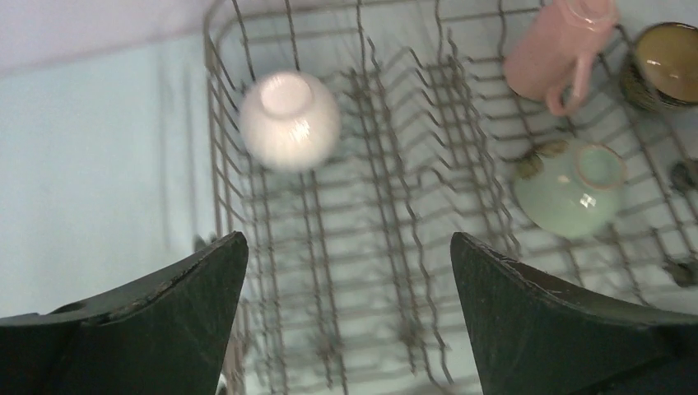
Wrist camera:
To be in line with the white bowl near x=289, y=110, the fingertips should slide 5.9 cm to the left.
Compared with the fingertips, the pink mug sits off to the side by 22.6 cm to the right.
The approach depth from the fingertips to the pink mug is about 28.7 cm.
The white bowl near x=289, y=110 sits 35.7 cm from the camera.
